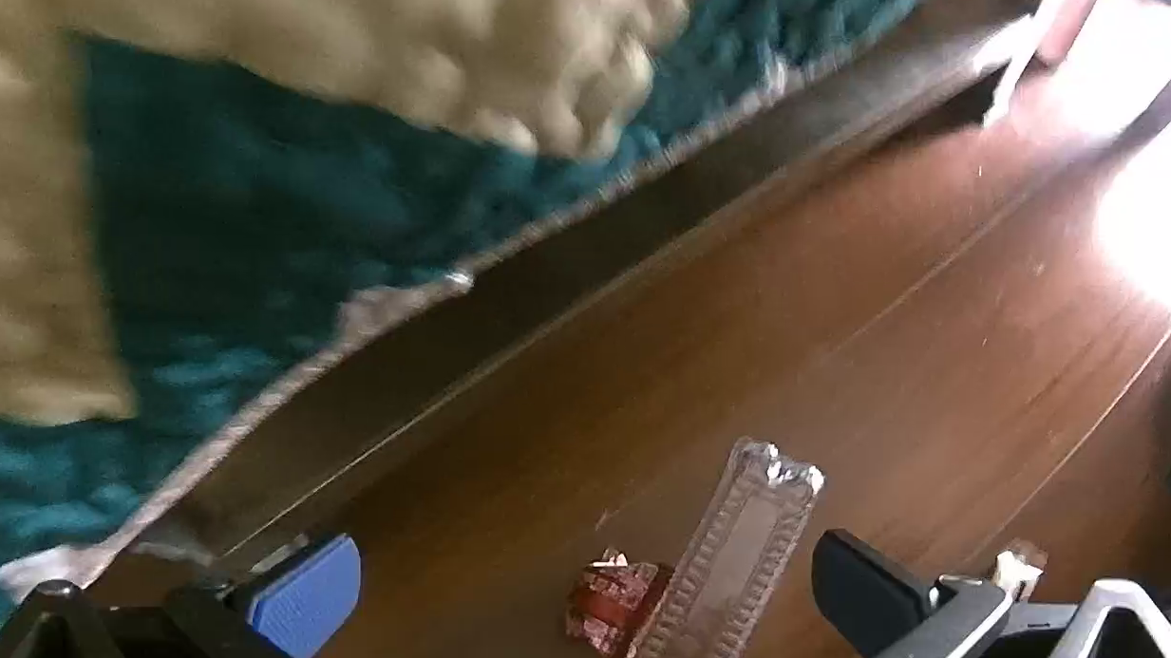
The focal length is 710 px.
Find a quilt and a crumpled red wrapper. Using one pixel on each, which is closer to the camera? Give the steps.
Quilt: at (330, 21), depth ≈ 9.8 cm
Crumpled red wrapper: at (614, 595), depth ≈ 33.7 cm
Comparison: 9.8 < 33.7
Closer: quilt
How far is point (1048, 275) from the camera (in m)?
0.40
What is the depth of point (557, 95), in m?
0.14
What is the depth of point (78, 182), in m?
0.09
